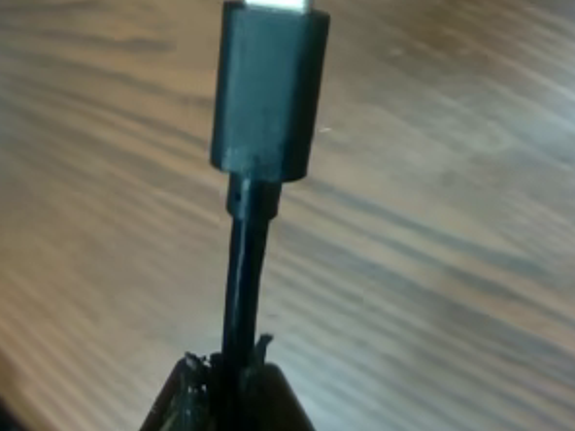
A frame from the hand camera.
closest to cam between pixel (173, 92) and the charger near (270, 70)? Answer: Between pixel (173, 92) and the charger near (270, 70), the lens is nearest to the charger near (270, 70).
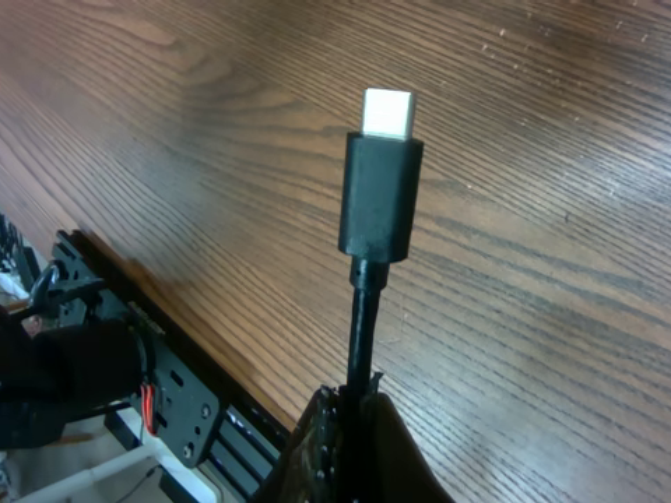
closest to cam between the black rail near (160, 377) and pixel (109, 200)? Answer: Between the black rail near (160, 377) and pixel (109, 200), the lens is nearest to the black rail near (160, 377).
